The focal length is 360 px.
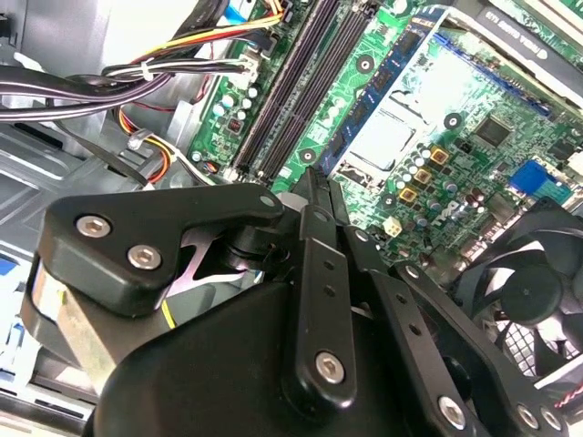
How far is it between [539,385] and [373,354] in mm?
153

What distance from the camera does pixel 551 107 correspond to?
19.7 centimetres

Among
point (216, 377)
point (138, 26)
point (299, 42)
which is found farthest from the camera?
point (138, 26)

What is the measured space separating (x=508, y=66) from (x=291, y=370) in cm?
17.7

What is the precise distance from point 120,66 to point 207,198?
0.136 meters

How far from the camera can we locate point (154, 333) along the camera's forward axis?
0.237ft

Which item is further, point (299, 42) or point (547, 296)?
point (299, 42)

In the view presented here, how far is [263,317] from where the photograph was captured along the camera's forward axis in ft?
0.257

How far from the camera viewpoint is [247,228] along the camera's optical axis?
11.0cm

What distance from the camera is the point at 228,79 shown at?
0.821ft

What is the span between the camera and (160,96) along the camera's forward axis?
0.275 meters

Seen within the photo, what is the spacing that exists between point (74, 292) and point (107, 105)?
0.537ft

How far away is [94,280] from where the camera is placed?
0.069 metres

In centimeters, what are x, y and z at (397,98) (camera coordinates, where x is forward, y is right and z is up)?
(24.7, 7.4, 8.0)

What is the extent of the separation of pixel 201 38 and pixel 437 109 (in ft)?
0.539

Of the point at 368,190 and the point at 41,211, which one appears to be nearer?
the point at 41,211

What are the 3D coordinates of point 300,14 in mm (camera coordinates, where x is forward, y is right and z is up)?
(224, 6, 126)

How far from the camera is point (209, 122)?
26.7 cm

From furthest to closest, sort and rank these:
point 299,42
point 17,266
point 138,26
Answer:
point 138,26 > point 299,42 > point 17,266

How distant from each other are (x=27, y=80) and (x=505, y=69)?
0.764 feet

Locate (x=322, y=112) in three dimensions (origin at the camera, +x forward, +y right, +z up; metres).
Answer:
(0.259, 0.023, 0.074)

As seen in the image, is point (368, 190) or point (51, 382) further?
point (368, 190)

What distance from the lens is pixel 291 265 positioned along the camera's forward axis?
0.103m
